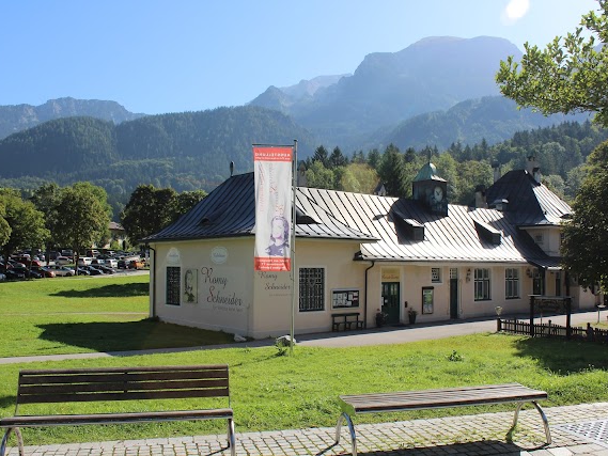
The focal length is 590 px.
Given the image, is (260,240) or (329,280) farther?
(329,280)

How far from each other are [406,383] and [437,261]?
17.1m

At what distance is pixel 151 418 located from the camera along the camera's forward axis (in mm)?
6634

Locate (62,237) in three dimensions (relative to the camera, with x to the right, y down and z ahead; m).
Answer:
(-23.41, 0.94, 57.14)

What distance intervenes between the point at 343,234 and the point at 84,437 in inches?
672

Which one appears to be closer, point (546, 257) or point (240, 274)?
point (240, 274)

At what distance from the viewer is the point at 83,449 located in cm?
689

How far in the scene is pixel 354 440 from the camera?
6395 mm

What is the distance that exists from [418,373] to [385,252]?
13.6m

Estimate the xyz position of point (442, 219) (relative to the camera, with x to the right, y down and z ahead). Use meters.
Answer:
(7.69, -0.47, 32.30)

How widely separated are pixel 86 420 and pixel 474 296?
2668 cm

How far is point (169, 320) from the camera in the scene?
2608 cm

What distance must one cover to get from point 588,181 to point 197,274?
55.0 feet

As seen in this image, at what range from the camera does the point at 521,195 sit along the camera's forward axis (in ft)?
130

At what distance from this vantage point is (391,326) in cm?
2564

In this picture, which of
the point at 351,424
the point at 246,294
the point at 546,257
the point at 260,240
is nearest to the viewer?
the point at 351,424

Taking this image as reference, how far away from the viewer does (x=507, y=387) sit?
8071 millimetres

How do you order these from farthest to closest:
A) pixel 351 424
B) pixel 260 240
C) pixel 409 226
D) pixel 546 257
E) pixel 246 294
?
1. pixel 546 257
2. pixel 409 226
3. pixel 246 294
4. pixel 260 240
5. pixel 351 424

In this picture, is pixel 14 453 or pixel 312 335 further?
pixel 312 335

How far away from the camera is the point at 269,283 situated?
70.7ft

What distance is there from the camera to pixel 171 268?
26130mm

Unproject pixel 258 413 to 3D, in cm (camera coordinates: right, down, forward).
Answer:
(-65, 265, 835)

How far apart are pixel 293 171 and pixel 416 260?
10.9 metres
